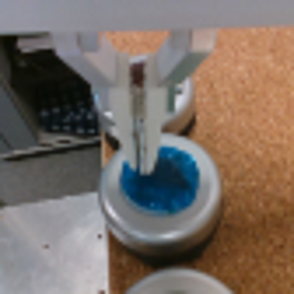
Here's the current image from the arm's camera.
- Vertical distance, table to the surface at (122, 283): 0 mm
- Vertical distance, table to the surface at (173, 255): 19 mm
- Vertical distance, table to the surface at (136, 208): 40 mm
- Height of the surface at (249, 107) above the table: 0 mm
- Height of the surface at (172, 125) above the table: 25 mm
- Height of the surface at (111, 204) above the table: 40 mm
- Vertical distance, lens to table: 208 mm
